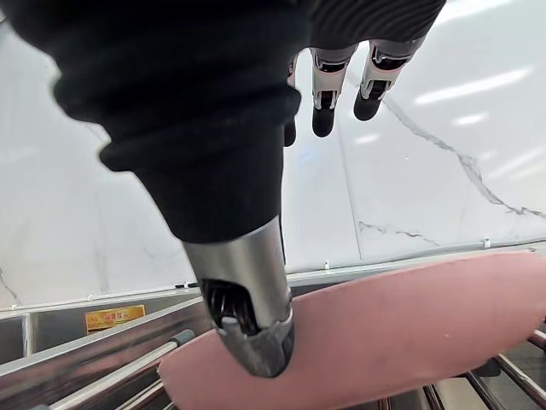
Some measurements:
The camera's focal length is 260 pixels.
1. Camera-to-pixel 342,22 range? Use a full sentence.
Seen from the camera, pixel 342,22 lies at a depth of 67 millimeters.
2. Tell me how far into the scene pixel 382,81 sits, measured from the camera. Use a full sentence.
Seen from the camera, pixel 382,81 lies at a depth of 141 millimeters.
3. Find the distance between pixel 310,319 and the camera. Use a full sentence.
The distance between the lens and pixel 310,319 is 85 millimeters.
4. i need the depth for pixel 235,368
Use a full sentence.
The range from the camera to pixel 235,368 is 91 millimeters.
